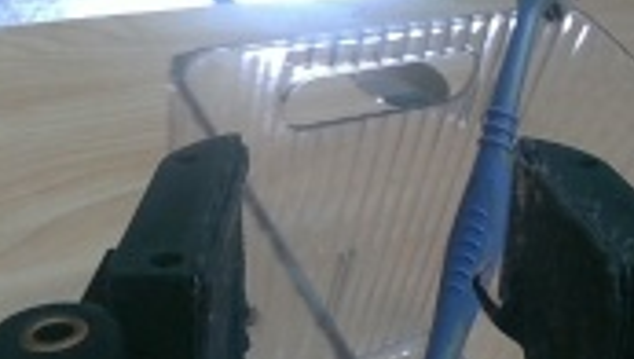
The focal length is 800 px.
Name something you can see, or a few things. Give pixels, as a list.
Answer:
- toothbrush (500,126)

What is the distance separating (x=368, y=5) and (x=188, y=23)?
0.359ft

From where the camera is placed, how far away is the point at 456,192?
21.6 centimetres

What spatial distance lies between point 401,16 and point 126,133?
0.623 ft

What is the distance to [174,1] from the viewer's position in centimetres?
166.9

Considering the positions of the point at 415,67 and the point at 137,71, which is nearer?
the point at 415,67

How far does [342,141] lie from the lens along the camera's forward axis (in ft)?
0.596

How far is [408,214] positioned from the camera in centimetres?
21.2

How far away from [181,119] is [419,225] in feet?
0.315

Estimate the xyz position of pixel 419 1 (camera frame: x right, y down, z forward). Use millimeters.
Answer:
(59, -103, 463)

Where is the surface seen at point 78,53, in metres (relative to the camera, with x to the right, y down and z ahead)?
(-0.105, -0.056, 0.348)

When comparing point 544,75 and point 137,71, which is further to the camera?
point 137,71

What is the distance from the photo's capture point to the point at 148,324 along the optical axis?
0.240ft

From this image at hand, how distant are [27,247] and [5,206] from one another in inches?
0.82

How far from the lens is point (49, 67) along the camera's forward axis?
13.24 inches

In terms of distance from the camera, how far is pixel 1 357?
0.066 metres

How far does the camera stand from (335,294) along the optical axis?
0.221 meters
